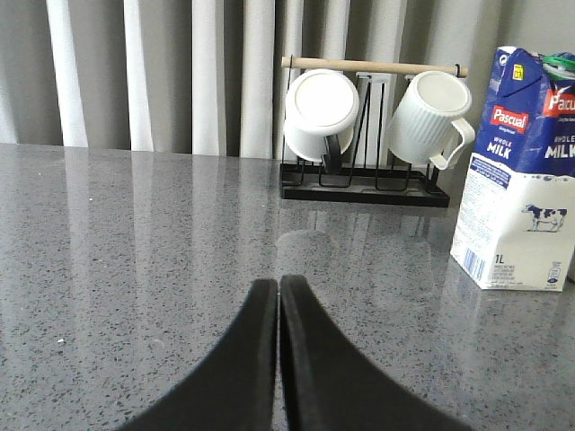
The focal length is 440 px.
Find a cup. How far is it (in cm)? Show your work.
Location: (436, 101)
Opposite edges: (414, 163), (458, 79)
Size in pixels = √((458 - 414)² + (163 - 79)²) = 95 px
Actual size ≈ 11.6 cm
Distance from the camera = focal length × actual size / size in pixels = 440 × 11.6 / 95 = 53.7 cm
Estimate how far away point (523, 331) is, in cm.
33.8
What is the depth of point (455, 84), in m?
0.548
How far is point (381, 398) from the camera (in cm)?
6.4
